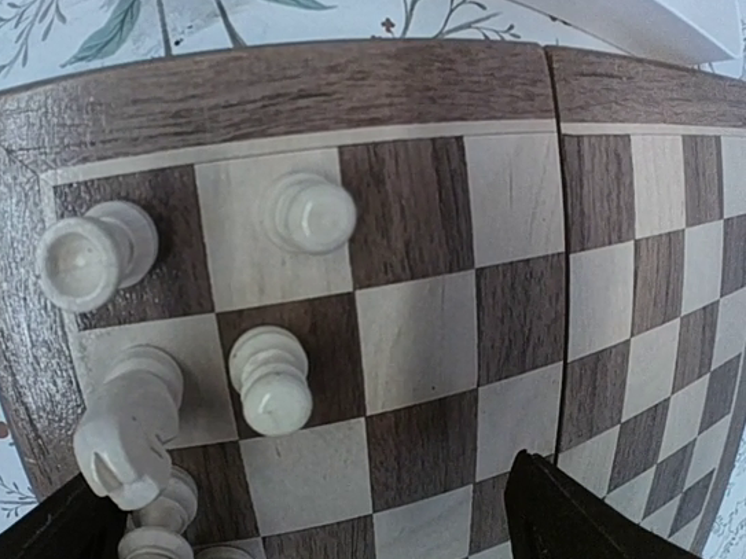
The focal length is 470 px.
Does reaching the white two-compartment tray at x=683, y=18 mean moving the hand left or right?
right
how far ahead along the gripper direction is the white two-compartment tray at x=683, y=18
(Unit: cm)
about 5.4 cm
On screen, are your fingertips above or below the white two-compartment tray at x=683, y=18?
below
